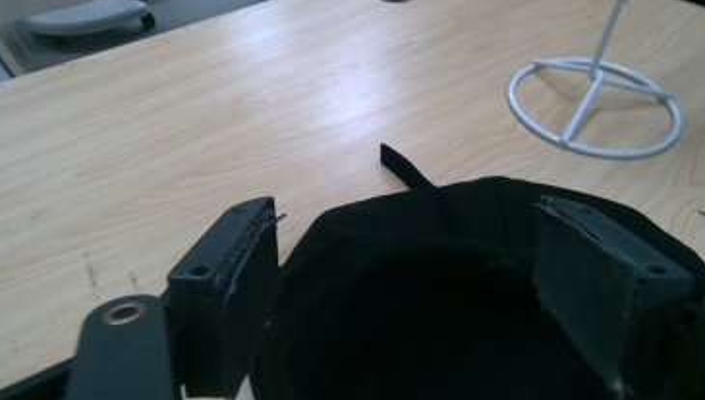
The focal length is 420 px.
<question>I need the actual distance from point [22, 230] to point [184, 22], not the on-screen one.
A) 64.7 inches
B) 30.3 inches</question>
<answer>A</answer>
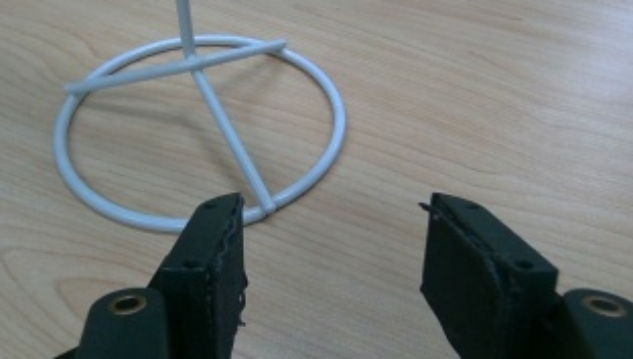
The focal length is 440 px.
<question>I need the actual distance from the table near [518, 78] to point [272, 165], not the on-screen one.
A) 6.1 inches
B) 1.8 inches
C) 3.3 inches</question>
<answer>A</answer>
